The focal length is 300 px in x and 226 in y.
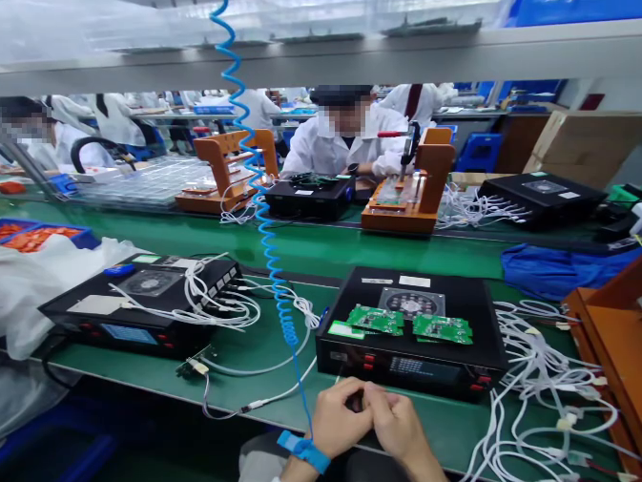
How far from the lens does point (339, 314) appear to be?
1.359 feet

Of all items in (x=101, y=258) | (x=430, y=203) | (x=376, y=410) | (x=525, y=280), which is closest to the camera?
(x=376, y=410)

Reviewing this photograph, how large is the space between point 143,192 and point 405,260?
994 mm

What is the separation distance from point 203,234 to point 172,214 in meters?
0.146

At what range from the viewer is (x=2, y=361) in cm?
61.3

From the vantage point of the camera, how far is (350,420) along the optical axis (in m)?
0.310

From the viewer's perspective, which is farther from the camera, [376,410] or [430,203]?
[430,203]

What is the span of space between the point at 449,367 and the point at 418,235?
59.4 cm

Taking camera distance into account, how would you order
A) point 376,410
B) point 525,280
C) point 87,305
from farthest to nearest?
point 525,280, point 87,305, point 376,410

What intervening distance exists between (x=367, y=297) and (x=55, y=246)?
761mm

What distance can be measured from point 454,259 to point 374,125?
2.291 feet

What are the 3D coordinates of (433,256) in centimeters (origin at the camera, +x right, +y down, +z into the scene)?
(37.8, 7.3, 99.5)

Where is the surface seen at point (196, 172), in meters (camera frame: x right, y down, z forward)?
(-0.553, -0.382, 1.419)

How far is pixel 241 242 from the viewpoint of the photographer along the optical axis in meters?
1.208

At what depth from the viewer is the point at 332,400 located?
1.077 ft

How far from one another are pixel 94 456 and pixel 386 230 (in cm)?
128.4

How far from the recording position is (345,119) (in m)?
1.098

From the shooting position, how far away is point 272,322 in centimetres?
56.4

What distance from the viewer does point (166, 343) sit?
0.436 m

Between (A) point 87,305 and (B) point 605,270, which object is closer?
(A) point 87,305

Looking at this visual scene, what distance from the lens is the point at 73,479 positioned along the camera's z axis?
28.24 inches

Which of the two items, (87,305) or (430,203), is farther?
(430,203)

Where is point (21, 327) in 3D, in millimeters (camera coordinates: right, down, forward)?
(-537, 205, 504)
